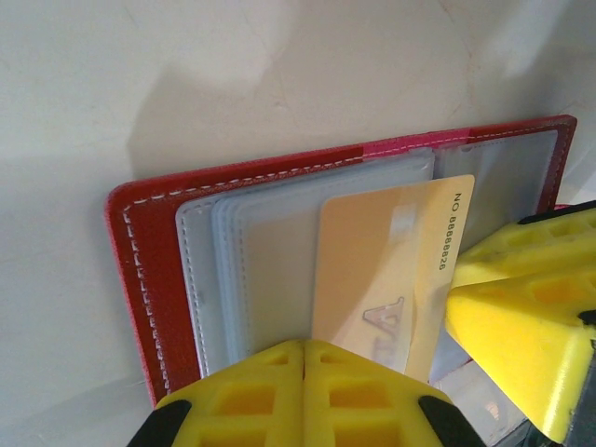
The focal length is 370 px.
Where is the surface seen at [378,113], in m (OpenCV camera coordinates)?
(0.020, -0.028, 0.092)

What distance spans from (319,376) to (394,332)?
5.1 centimetres

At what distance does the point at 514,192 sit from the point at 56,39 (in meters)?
0.139

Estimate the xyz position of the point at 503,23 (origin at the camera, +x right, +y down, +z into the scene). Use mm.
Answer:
(59, -58, 105)

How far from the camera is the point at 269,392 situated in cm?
7.1

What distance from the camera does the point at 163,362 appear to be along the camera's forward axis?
8.0cm

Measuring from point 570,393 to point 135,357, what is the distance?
0.334 ft

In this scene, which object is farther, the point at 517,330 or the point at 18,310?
the point at 517,330

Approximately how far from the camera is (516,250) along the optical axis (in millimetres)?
119

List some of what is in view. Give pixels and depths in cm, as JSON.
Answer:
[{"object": "card holder", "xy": [140, 270], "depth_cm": 7.1}, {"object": "credit card", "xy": [381, 251], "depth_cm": 9.8}]

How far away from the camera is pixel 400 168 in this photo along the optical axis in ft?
0.302

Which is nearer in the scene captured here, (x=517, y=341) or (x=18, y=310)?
(x=18, y=310)

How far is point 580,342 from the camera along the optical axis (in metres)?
0.081

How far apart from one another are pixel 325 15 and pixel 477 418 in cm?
24.0

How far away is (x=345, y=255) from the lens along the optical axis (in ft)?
0.301

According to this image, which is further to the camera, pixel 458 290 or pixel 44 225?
pixel 458 290

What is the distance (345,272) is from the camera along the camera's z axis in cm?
9.4

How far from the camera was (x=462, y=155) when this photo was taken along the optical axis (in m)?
0.109
